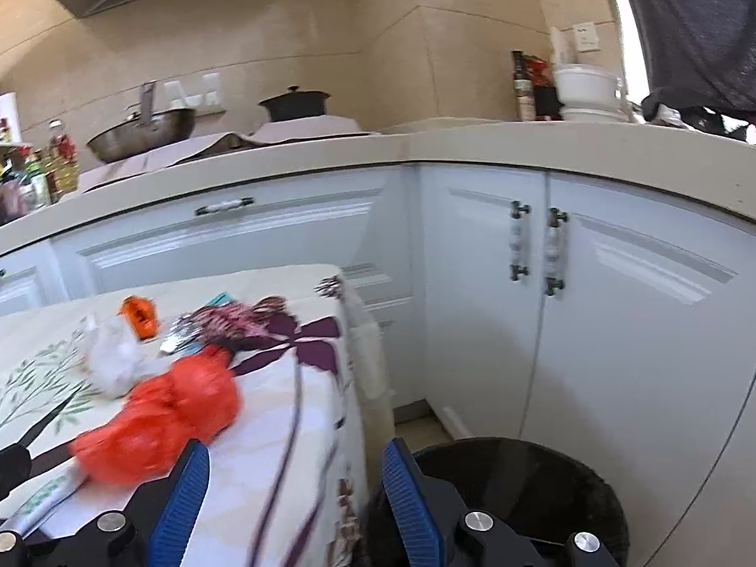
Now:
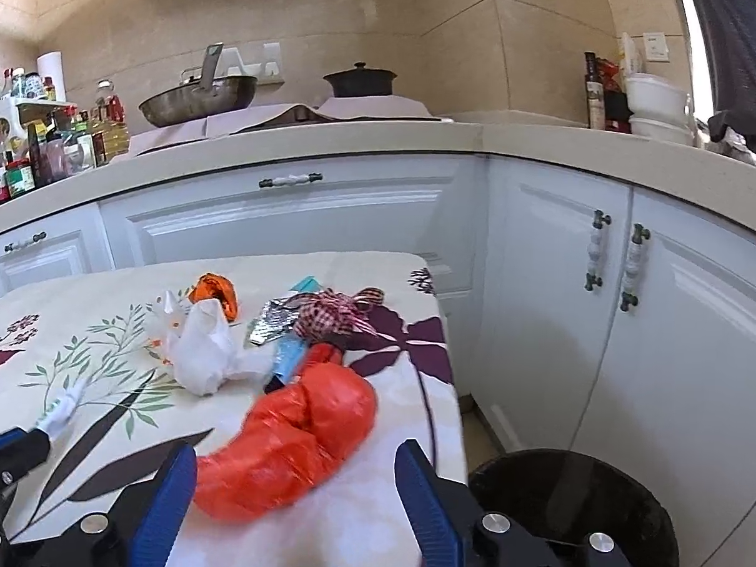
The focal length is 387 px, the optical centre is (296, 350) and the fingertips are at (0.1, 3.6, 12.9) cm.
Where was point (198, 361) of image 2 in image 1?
[108, 368]
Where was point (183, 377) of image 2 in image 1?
[98, 382]
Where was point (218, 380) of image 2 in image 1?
[126, 383]
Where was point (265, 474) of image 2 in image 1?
[131, 443]
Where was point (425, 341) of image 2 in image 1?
[313, 338]
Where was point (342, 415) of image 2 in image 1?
[196, 395]
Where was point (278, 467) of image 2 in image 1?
[141, 438]
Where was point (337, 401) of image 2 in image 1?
[194, 384]
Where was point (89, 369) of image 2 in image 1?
[33, 385]
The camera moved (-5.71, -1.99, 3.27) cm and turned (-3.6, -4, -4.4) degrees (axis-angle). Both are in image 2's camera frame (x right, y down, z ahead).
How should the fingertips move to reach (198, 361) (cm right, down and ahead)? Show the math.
Same point in image 1: (108, 368)
Lens distortion: too large to triangulate
Depth ~ 22.6 cm
Right of the camera ~ -5.9 cm
Down from the camera ~ 0.7 cm
Offset = (right, down, depth) - fingertips = (-5.9, 0.7, 22.6) - (0.1, 3.6, 12.9) = (-6.0, -2.9, 9.7) cm
If I closed now, would that point be between the fingertips? no
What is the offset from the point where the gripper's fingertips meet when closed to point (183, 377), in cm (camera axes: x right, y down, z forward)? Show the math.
Same point in image 1: (98, 382)
Lens distortion: too large to triangulate
Depth ~ 23.3 cm
Right of the camera ~ -7.1 cm
Down from the camera ~ 1.7 cm
Offset = (right, down, depth) - fingertips = (-7.1, 1.7, 23.3) - (0.1, 3.6, 12.9) = (-7.2, -1.9, 10.4) cm
If I closed now, would that point be between the fingertips? no
